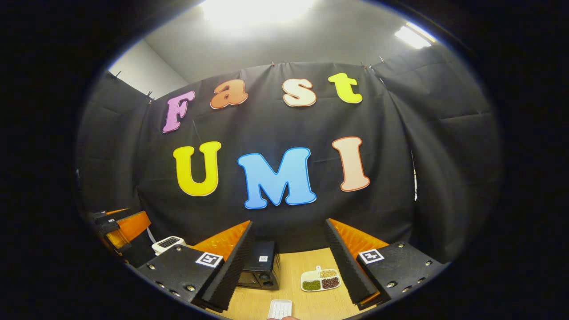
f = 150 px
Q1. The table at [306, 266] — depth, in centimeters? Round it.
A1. 47 cm.

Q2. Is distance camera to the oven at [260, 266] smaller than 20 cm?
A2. Nope.

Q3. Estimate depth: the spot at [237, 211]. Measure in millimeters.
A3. 608 mm.

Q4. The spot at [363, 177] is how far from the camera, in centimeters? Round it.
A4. 61 cm.

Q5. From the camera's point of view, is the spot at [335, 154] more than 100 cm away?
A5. Nope.

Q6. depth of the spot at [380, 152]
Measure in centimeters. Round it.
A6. 61 cm.

